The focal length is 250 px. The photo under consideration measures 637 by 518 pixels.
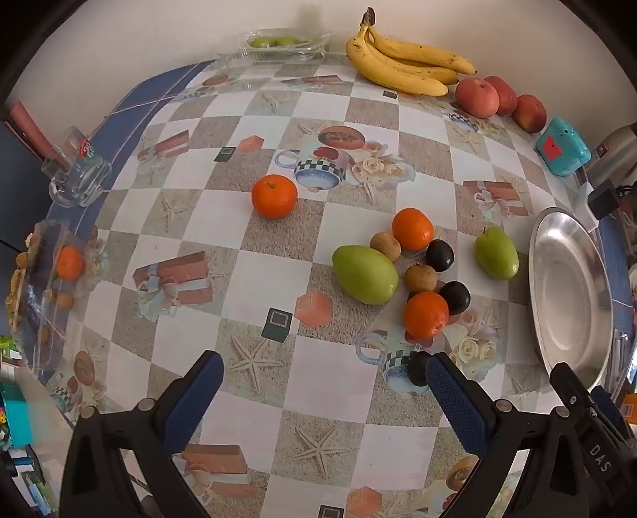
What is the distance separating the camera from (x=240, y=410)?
0.170 metres

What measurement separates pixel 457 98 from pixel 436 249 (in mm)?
295

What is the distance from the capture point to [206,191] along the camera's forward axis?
224 millimetres

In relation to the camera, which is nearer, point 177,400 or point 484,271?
point 177,400

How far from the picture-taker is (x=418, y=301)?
16.6 centimetres

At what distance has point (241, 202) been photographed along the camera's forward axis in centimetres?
21.9

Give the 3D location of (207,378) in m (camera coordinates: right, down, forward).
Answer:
(-0.046, 0.039, 0.084)

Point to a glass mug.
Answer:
[76, 171]

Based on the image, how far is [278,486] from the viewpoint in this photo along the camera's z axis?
0.148 m

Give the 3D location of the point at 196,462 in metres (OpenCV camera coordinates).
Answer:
(-0.113, 0.161, 0.151)

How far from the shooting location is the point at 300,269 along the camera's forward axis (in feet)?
0.659

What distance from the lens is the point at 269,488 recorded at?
147mm

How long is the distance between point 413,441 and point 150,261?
296 mm

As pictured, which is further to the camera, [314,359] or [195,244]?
[195,244]

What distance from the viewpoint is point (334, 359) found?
0.591 feet

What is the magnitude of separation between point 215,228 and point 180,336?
105 mm

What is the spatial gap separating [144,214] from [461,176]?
1.196ft

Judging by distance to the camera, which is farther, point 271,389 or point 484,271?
point 484,271
